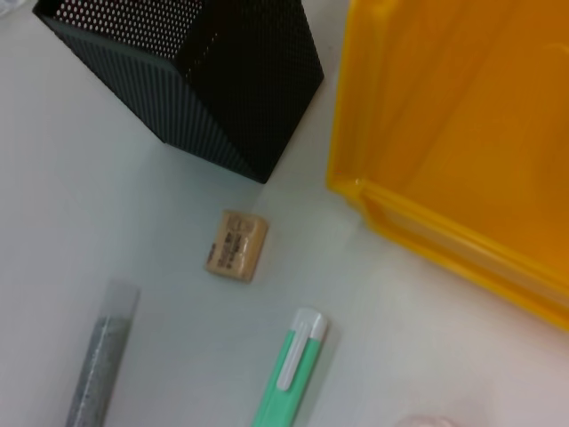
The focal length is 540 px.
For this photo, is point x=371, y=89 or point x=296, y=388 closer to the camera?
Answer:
point x=371, y=89
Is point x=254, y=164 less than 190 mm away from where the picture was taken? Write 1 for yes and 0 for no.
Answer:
0
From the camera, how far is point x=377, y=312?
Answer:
245 mm
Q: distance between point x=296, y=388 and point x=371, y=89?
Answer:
130 mm
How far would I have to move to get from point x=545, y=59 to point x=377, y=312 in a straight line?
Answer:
150 mm
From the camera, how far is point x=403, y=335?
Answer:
239 mm
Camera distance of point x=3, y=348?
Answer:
285 mm
